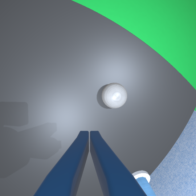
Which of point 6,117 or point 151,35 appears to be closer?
point 6,117

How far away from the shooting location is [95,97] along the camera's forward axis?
36.6 centimetres

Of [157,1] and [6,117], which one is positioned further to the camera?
[157,1]

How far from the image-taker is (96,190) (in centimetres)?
40.3

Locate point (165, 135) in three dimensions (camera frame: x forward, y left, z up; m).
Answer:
(0.398, -0.235, -0.131)

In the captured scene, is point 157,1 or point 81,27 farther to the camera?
point 157,1

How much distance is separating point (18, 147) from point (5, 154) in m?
0.08

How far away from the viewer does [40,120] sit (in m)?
0.36

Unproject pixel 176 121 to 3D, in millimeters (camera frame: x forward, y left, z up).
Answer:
(396, -278, -82)

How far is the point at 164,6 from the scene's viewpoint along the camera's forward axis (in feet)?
4.03

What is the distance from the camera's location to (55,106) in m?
0.36

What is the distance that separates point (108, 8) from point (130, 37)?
115.8 centimetres

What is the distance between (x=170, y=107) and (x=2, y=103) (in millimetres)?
560

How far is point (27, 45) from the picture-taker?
335 mm

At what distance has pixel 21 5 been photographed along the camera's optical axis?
0.31 m

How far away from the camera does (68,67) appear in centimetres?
35.2

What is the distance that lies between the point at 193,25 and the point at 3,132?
2.23 meters
